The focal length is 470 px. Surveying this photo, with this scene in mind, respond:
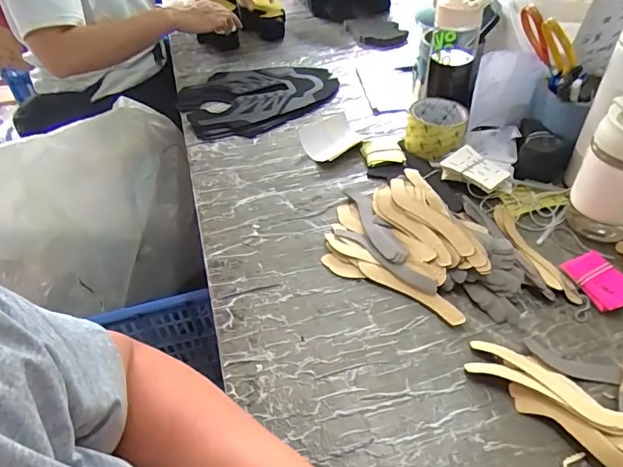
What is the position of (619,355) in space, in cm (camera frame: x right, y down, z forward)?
(30.8, 12.1, 47.0)

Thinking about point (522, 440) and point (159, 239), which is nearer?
point (522, 440)

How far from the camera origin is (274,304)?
53.7 cm

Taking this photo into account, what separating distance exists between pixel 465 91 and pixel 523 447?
0.52m

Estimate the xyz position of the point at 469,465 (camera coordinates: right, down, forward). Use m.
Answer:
(0.135, 0.199, 0.403)

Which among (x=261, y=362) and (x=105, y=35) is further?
(x=105, y=35)

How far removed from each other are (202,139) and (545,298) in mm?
574

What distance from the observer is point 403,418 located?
1.422 feet

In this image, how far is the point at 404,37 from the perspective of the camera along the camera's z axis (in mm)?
1007

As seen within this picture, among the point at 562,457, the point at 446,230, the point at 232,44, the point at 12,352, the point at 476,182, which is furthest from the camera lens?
the point at 232,44

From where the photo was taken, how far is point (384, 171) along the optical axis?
0.70 metres

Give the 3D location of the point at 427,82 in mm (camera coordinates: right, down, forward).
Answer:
(191, -250, 778)

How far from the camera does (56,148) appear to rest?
0.77 m

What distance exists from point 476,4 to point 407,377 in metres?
0.50

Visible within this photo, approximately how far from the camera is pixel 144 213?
2.781 ft

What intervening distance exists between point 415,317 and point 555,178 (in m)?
0.31

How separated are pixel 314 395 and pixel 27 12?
0.90 metres

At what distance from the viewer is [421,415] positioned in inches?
17.13

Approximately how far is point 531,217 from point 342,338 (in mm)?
309

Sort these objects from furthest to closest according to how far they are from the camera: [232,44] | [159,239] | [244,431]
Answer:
[232,44] → [159,239] → [244,431]

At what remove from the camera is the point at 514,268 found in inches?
20.60

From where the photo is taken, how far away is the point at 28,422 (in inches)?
8.80

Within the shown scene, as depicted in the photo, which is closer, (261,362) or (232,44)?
(261,362)
